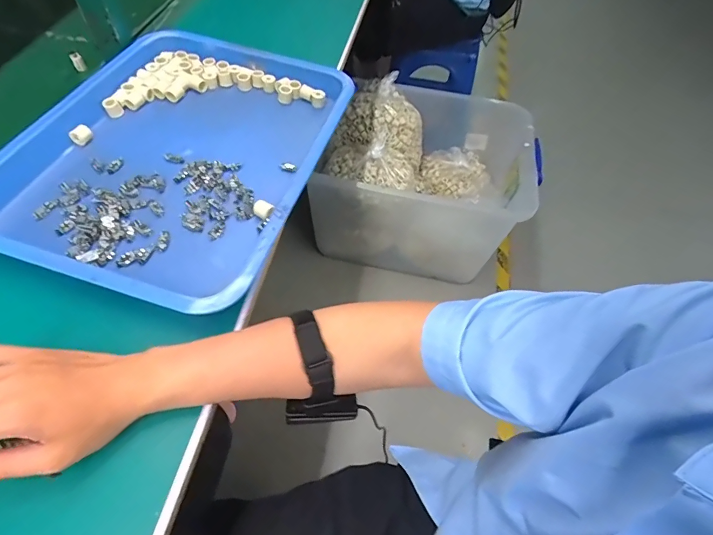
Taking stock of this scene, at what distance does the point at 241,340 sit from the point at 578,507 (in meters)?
0.273

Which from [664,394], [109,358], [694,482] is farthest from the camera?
[109,358]

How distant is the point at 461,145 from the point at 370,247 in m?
0.509

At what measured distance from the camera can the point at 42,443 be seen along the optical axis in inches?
11.78

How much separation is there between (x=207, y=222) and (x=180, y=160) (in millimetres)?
112

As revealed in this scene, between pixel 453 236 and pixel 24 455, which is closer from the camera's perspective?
pixel 24 455

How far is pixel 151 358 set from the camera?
1.147ft

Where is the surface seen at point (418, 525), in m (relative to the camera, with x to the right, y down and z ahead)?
(0.067, 0.277, 0.438)

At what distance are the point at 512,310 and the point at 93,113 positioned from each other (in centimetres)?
58.8

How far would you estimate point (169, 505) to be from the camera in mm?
329

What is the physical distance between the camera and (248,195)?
0.503 meters

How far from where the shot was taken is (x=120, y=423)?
323mm

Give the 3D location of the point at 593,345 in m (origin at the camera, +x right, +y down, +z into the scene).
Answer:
(0.143, 0.047, 0.247)

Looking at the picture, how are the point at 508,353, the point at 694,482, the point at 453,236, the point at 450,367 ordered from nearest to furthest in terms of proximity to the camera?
the point at 694,482, the point at 508,353, the point at 450,367, the point at 453,236

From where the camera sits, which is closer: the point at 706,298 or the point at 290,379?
the point at 706,298

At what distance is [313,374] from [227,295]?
120 millimetres

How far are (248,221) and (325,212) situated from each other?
0.717 metres

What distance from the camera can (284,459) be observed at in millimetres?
912

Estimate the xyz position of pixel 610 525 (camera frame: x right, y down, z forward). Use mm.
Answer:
(143, 145, 231)

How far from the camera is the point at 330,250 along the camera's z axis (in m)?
1.350

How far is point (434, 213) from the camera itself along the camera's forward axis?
108.3 centimetres

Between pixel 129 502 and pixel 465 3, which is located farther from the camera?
pixel 465 3

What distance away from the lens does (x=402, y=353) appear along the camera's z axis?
0.354 metres
